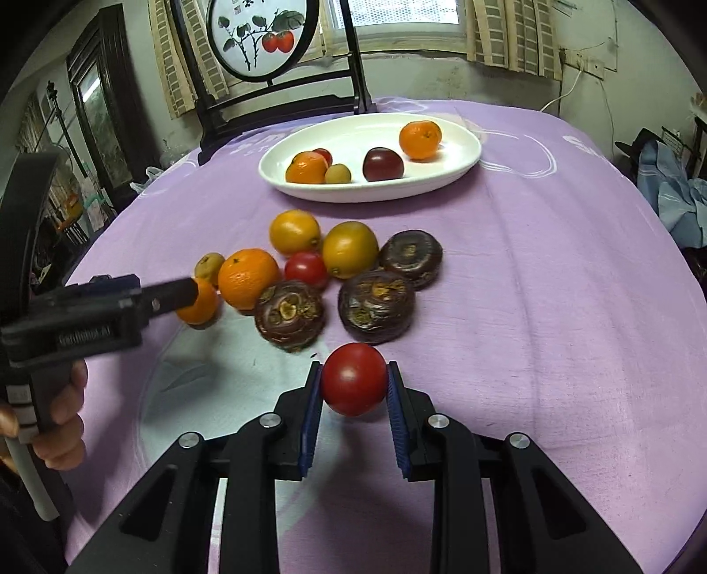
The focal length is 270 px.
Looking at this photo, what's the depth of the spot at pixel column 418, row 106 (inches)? 16.4 in
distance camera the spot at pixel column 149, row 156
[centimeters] 107.0 cm
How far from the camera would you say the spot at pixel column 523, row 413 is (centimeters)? 11.2 cm
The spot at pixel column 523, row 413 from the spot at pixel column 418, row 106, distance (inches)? 20.9 in
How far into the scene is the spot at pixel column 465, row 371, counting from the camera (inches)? 5.3 in
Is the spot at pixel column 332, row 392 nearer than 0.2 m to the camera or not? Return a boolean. true
